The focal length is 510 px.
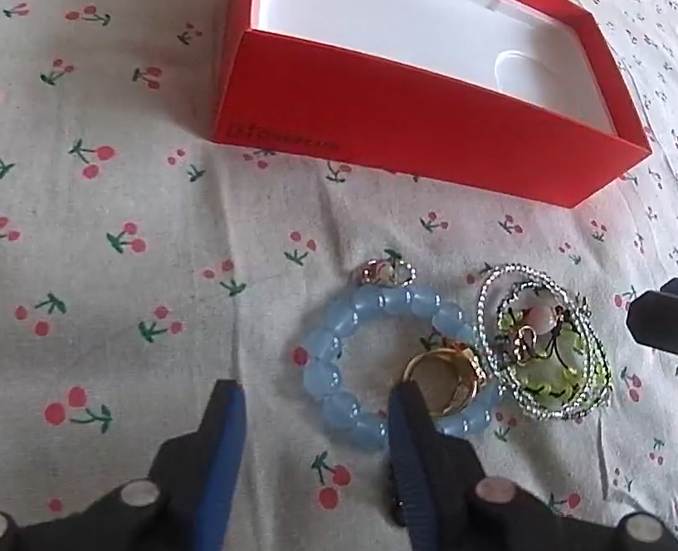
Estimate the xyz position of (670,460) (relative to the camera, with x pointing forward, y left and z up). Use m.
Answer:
(0.191, -0.157, -0.086)

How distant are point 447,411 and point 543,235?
98 mm

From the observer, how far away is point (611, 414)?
7.65 inches

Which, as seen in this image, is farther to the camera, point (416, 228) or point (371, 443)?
point (416, 228)

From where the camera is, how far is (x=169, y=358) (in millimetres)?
139

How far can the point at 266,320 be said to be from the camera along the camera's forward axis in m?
0.156

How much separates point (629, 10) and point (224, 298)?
1.531ft

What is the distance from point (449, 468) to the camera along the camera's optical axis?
0.086 metres

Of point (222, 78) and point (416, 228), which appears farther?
point (416, 228)

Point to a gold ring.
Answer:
[448, 382]

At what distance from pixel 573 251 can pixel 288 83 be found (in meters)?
0.151

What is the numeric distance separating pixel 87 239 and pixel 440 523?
0.405 feet

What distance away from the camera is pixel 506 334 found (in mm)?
189

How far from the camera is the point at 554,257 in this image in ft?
0.703

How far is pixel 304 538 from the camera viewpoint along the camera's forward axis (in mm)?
134

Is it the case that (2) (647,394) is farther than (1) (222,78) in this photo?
Yes

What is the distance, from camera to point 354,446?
6.00 inches

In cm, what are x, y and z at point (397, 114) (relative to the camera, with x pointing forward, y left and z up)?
(16.7, -2.0, 5.4)
